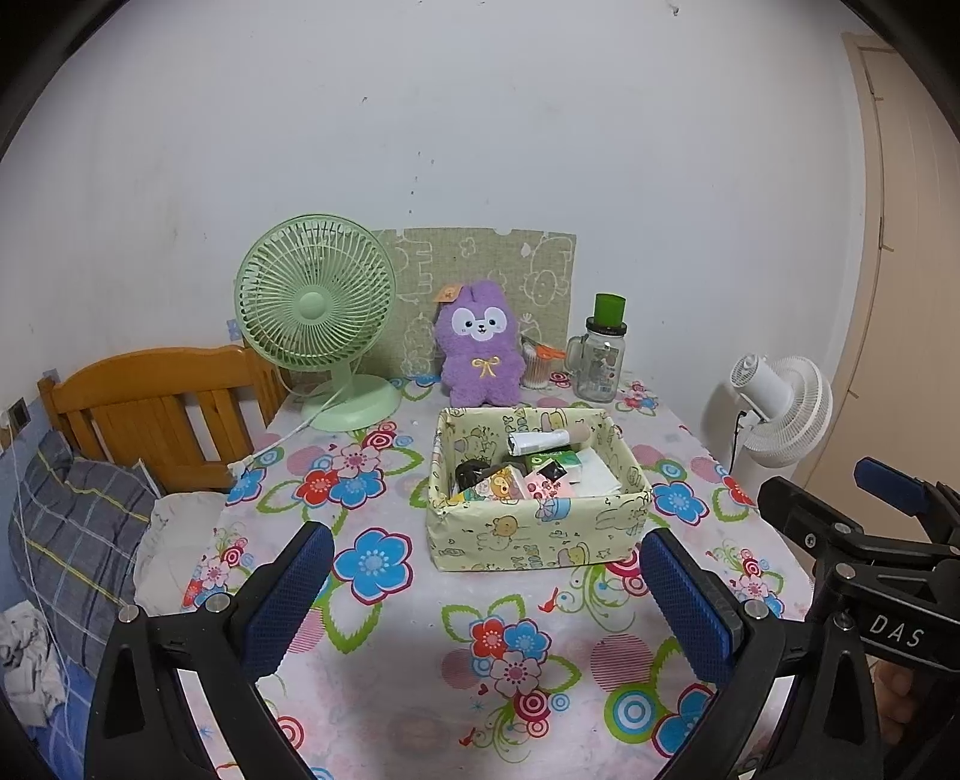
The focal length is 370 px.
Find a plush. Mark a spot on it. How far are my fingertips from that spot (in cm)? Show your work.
Where the fingertips would meet: at (483, 515), depth ≈ 13.1 cm
Plush: at (479, 353), depth ≈ 58.5 cm
Ahead = object depth - fingertip depth = 58.5 - 13.1 = 45.4 cm
Right of the fingertips ≈ -0.8 cm
Down from the fingertips ≈ -14.1 cm
Total distance = √(ahead² + right² + down²) = √(45.4² + (-0.8)² + (-14.1)²) = 47.5 cm
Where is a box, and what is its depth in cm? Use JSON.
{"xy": [528, 534], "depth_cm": 30.0}
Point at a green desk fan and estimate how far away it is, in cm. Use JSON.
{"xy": [317, 312], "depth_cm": 40.4}
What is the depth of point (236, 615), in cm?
6.0
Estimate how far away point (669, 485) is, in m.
0.449
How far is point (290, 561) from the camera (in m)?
0.083
